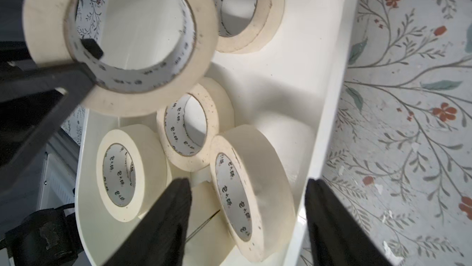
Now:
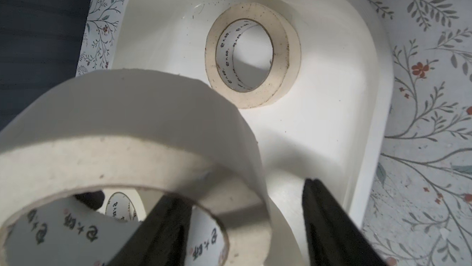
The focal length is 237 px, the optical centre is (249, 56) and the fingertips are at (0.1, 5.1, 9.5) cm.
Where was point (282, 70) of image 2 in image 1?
[265, 11]
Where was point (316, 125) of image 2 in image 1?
[300, 64]
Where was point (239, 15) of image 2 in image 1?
out of view
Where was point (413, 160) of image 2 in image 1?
[387, 84]
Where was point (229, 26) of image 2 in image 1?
out of view
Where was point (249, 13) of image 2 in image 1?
out of view
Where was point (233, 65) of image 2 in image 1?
[221, 18]
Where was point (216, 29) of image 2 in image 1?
out of view
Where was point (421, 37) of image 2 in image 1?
out of view
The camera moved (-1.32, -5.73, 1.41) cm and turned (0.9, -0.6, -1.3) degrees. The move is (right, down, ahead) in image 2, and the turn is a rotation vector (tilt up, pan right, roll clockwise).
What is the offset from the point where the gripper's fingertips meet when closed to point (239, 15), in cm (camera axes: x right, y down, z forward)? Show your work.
Same point in image 1: out of view, so can't triangulate
Depth ≈ 28.7 cm
Right of the camera ≈ -1.3 cm
Down from the camera ≈ -4.6 cm
From the fingertips = (right, down, depth) - fingertips = (-1.3, -4.6, 28.7) - (0.1, 5.1, 9.5) = (-1.4, -9.7, 19.2) cm
Between the fingers? no
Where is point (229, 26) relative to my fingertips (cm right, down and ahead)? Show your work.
Same point in image 1: out of view, so can't triangulate
Depth ≈ 29.4 cm
Right of the camera ≈ -2.5 cm
Down from the camera ≈ -3.4 cm
From the fingertips = (right, down, depth) - fingertips = (-2.5, -3.4, 29.4) - (0.1, 5.1, 9.5) = (-2.6, -8.5, 19.9) cm
Between the fingers? no
